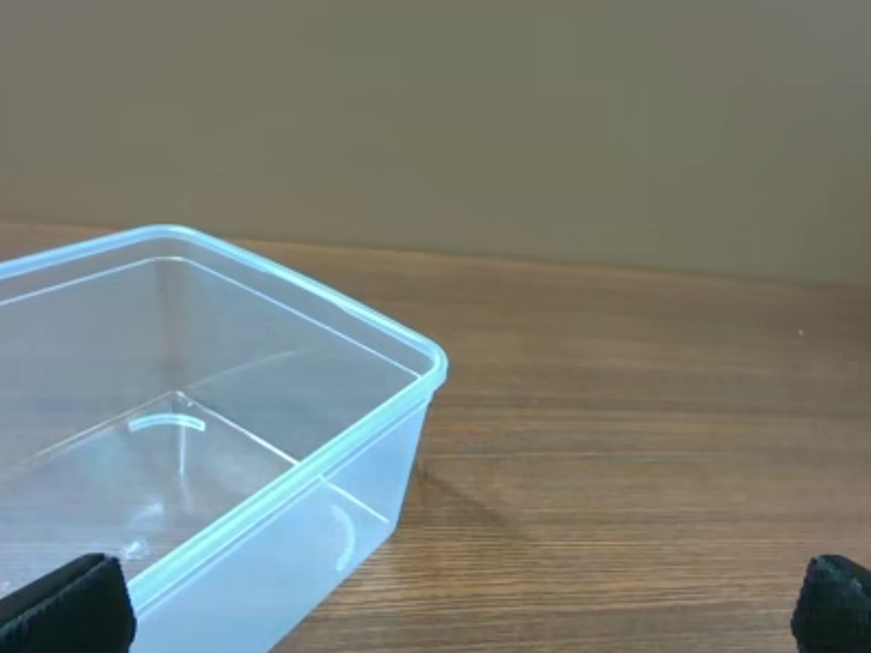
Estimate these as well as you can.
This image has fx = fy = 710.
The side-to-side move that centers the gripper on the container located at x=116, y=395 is 7.2 inches left.
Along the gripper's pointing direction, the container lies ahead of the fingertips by 9.5 inches.
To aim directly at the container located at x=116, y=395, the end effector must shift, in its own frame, down.
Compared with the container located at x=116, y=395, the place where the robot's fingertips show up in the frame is lower.
